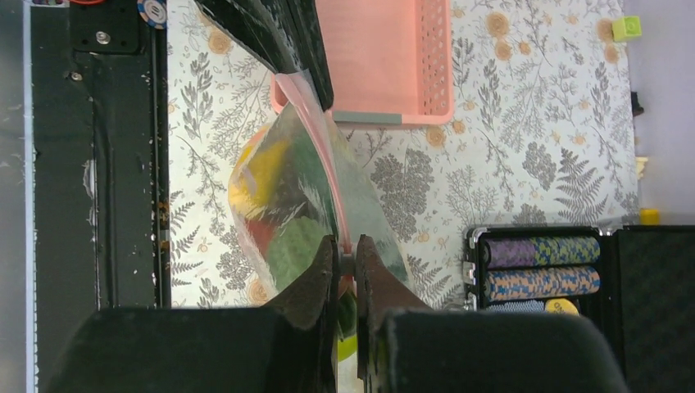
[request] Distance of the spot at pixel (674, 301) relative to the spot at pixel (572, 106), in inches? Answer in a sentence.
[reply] The 3D distance between the spot at pixel (572, 106) and the spot at pixel (674, 301) comes to 12 inches.
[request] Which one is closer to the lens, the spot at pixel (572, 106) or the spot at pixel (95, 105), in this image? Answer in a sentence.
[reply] Of the spot at pixel (572, 106) and the spot at pixel (95, 105), the camera is closer to the spot at pixel (95, 105).
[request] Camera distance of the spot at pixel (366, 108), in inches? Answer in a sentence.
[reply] The range from the camera to the spot at pixel (366, 108) is 19 inches.
